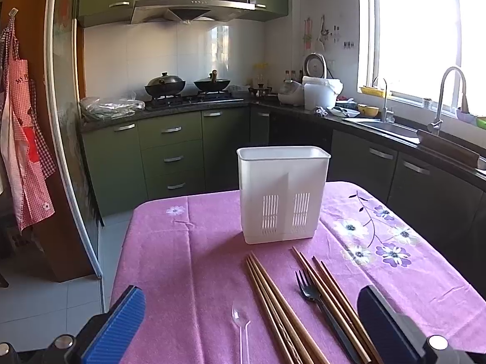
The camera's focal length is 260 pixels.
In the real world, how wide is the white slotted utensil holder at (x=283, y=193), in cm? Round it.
Best guess: 14 cm.
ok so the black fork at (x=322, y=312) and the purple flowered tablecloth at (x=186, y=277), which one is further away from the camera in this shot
The purple flowered tablecloth, I'd say.
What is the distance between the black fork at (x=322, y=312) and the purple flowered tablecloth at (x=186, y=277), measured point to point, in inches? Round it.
Roughly 8 in in a straight line.
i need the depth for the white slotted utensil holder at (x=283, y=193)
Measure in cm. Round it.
It's 40 cm away.
